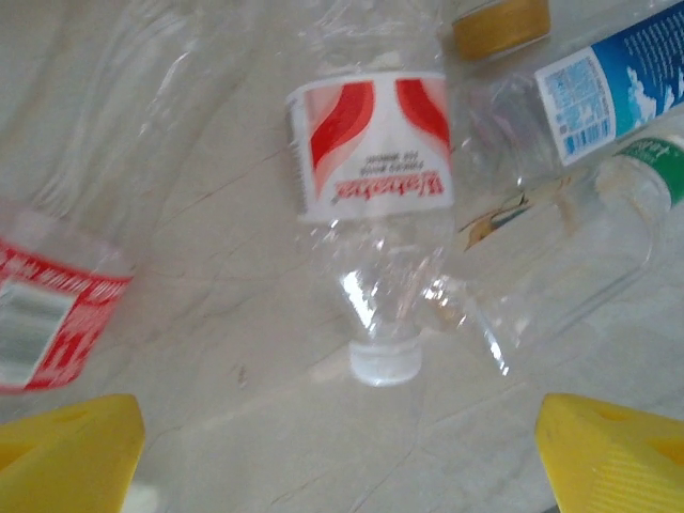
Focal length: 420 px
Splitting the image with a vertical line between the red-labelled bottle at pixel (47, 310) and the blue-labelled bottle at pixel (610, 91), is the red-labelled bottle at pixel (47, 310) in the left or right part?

Left.

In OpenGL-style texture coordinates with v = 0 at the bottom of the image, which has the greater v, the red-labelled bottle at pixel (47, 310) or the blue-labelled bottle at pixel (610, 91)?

The blue-labelled bottle.

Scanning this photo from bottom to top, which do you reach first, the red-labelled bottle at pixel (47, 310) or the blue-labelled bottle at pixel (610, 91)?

The red-labelled bottle.

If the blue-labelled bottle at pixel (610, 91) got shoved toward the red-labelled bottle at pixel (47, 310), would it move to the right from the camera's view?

No.

